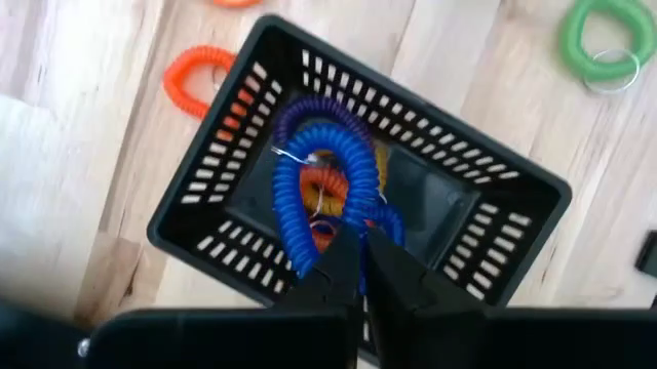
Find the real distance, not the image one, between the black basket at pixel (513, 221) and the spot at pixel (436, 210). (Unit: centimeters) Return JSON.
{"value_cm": 4.4}

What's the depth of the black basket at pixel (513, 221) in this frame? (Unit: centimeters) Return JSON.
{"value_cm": 15.9}

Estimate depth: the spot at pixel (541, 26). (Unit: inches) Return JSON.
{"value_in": 7.4}

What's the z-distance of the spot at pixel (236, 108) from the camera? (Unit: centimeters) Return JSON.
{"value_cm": 15.4}

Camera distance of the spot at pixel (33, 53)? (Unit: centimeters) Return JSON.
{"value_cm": 19.2}

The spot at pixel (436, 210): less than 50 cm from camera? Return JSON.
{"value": true}

